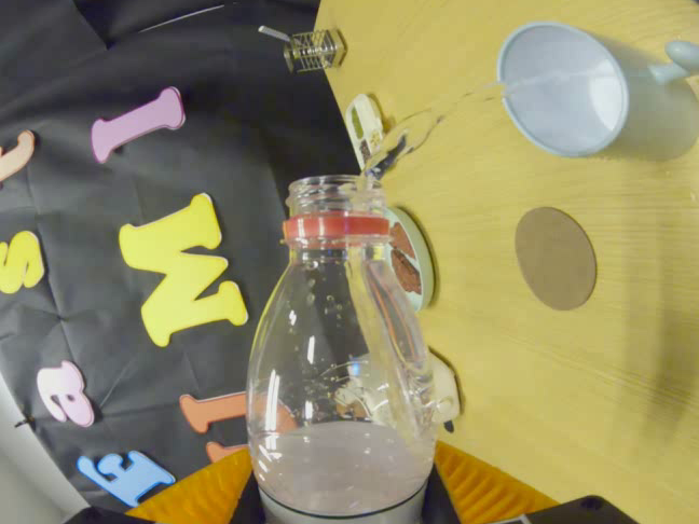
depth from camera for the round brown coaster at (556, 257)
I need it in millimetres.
About 275 millimetres.
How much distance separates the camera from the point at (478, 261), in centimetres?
About 41 centimetres.
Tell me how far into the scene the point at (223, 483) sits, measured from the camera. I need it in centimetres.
About 9 centimetres.
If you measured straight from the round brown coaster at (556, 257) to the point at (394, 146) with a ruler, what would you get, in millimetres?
About 350 millimetres.
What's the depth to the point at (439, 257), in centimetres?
About 51 centimetres.
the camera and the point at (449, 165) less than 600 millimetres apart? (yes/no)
Yes.
